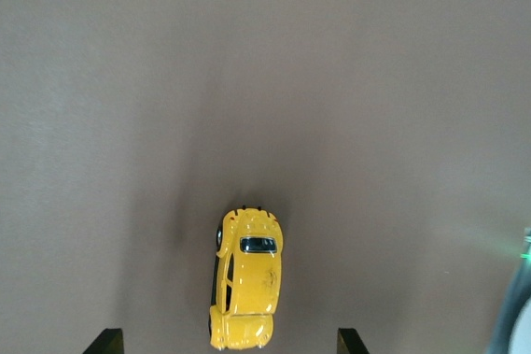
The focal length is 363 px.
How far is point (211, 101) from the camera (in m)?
0.249
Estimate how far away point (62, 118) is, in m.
0.223
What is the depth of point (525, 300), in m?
0.386
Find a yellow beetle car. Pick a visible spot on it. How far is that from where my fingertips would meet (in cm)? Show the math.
Where the fingertips would meet: at (231, 335), depth ≈ 16.4 cm
Yellow beetle car: at (245, 275), depth ≈ 23.7 cm
Ahead = object depth − fingertip depth = 23.7 − 16.4 = 7.3 cm
Right of the fingertips ≈ 0.5 cm
Down from the fingertips ≈ -1.1 cm
Straight-line distance = √(ahead² + right² + down²) = √(7.3² + 0.5² + (-1.1)²) = 7.4 cm
